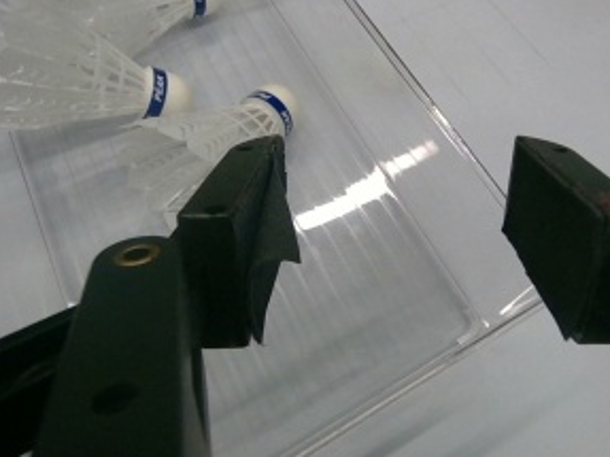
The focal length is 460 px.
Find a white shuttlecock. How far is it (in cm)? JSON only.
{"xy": [188, 134], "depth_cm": 16.4}
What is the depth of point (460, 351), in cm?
20.0
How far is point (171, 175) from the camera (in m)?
0.208
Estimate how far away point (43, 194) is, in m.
0.214
